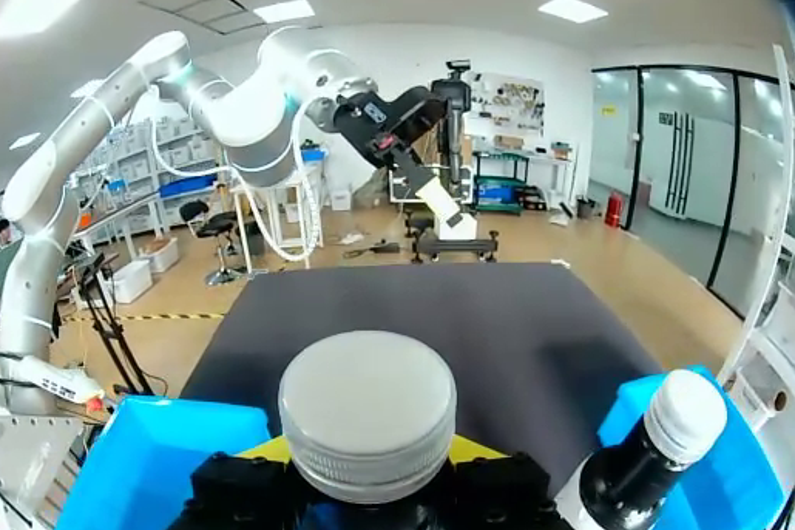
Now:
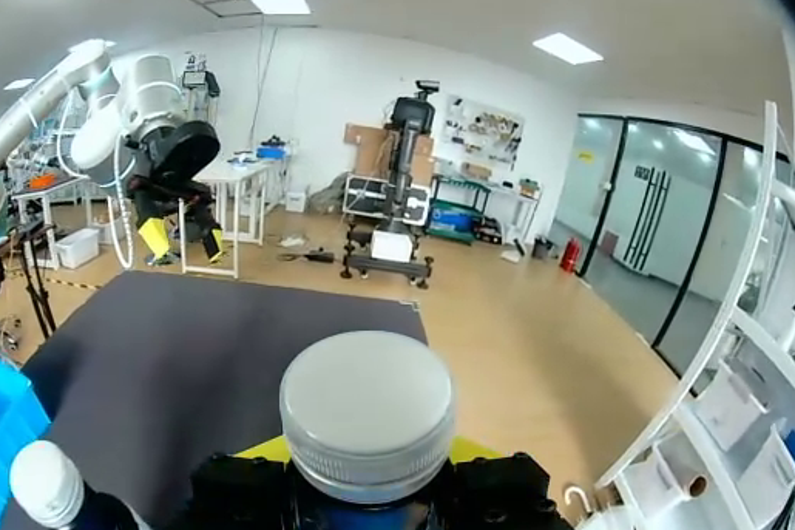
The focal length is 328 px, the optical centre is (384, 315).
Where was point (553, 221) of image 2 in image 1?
[589, 180]
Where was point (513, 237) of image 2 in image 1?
[557, 201]
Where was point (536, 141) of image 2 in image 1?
[558, 103]
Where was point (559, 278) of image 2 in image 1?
[607, 235]
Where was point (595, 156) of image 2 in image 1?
[617, 109]
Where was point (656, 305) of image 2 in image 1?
[702, 246]
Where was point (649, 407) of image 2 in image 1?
[717, 345]
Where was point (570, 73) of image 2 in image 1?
[578, 32]
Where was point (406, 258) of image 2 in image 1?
[472, 236]
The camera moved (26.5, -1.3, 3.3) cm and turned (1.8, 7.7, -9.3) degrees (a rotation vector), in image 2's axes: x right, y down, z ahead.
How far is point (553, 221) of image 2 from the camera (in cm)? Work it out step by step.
Same point in image 1: (589, 180)
Lens distortion: too large to triangulate
Estimated depth ≈ 429.4 cm
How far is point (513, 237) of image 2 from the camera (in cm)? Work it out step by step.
Same point in image 1: (557, 201)
Lens distortion: too large to triangulate
Estimated depth ≈ 414.6 cm
